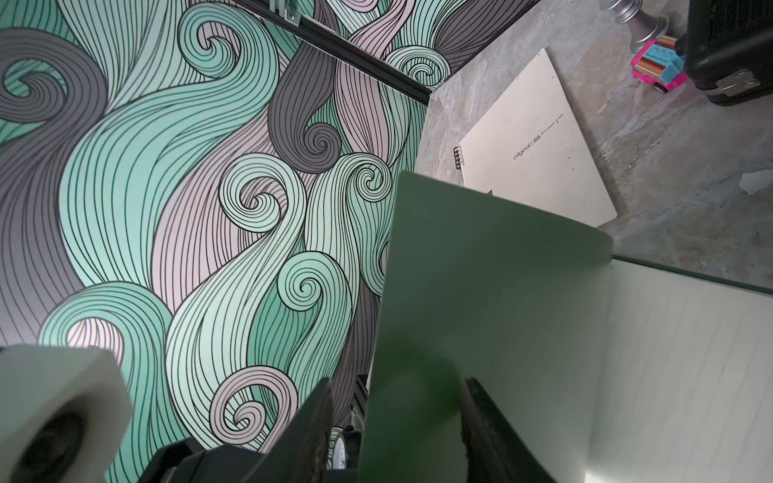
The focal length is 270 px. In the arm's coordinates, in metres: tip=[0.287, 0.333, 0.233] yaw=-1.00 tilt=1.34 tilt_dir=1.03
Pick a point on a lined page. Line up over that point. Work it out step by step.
Lined page: pixel (683, 421)
Spot straight below the gripper: (438, 397)
Offset right in the picture ≈ -0.007 m (measured in the arm's xy plane; from this camera angle, the point appears right of the landing spot)
Offset up in the picture ≈ -0.002 m
Picture right, in the arm's axes = (cos(yaw), sin(yaw)) = (cos(-1.00), sin(-1.00)) = (0.540, -0.841)
Picture up, in the arm's axes = (-sin(yaw), cos(yaw)) = (0.841, 0.540)
Move = offset right × picture right + offset up × picture up = -0.007 × (0.540, -0.841) + (-0.002) × (0.841, 0.540) = (-0.005, 0.005) m
Goal = tip + move = (0.287, 0.333) + (-0.005, 0.005) = (0.282, 0.338) m
Distance to move = √((-0.005)² + 0.005²) = 0.007 m
Already lined up (within 0.02 m)? 0.007 < 0.02, so yes
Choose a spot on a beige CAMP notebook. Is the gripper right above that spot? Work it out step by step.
Beige CAMP notebook: pixel (521, 156)
Spot straight below the gripper: (438, 397)
Offset right in the picture ≈ -0.043 m (measured in the arm's xy plane; from this camera angle, the point appears right of the landing spot)
Offset up in the picture ≈ 0.285 m
Picture right, in the arm's axes = (cos(yaw), sin(yaw)) = (cos(-1.00), sin(-1.00)) = (0.540, -0.841)
Picture up, in the arm's axes = (-sin(yaw), cos(yaw)) = (0.841, 0.540)
Move = offset right × picture right + offset up × picture up = -0.043 × (0.540, -0.841) + 0.285 × (0.841, 0.540) = (0.216, 0.190) m
Goal = tip + move = (0.287, 0.333) + (0.216, 0.190) = (0.503, 0.523) m
Distance to move = √(0.216² + 0.190²) = 0.288 m
Lined up (within 0.02 m)? 0.288 ≥ 0.02, so no
